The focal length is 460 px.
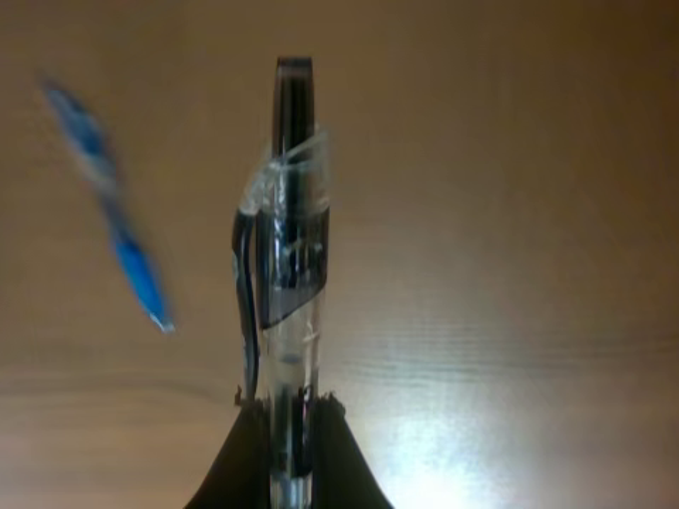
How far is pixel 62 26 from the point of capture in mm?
237

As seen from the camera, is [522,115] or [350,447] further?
[522,115]

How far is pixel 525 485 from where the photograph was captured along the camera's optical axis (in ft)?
1.069

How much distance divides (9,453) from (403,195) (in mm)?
302

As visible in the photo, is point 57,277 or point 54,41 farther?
point 57,277

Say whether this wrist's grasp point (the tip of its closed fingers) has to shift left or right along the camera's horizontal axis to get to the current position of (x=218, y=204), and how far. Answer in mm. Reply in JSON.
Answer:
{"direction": "left", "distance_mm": 62}

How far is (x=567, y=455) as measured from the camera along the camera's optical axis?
32.5cm

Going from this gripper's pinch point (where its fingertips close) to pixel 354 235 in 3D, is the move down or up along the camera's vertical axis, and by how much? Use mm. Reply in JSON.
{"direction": "up", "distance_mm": 46}

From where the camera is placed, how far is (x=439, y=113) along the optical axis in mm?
272

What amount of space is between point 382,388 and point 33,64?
0.283 m

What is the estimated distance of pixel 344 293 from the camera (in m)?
0.285

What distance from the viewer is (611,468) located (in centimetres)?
33.1

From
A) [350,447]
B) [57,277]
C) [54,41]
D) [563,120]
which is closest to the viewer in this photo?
[350,447]

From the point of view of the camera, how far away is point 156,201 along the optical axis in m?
0.261

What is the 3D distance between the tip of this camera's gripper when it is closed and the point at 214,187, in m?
0.195

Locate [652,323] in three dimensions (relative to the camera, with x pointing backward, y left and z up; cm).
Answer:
(-31.4, -19.9, -4.4)

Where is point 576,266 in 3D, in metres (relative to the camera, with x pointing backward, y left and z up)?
(-0.300, -0.146, -0.007)

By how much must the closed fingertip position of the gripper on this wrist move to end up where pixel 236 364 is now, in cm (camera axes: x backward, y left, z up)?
(-19.0, 5.5, -3.5)

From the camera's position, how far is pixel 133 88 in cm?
24.8

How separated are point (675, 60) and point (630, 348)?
0.577 ft

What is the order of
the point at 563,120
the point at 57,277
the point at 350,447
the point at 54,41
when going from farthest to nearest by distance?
the point at 563,120 → the point at 57,277 → the point at 54,41 → the point at 350,447

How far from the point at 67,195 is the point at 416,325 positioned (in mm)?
226

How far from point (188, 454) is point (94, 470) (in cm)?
6.4

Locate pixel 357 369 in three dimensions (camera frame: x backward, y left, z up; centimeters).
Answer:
(-29.5, -1.0, -7.3)

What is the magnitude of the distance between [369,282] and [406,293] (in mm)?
24

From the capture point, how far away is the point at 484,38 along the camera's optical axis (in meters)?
0.267

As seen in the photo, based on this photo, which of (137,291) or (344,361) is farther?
(344,361)
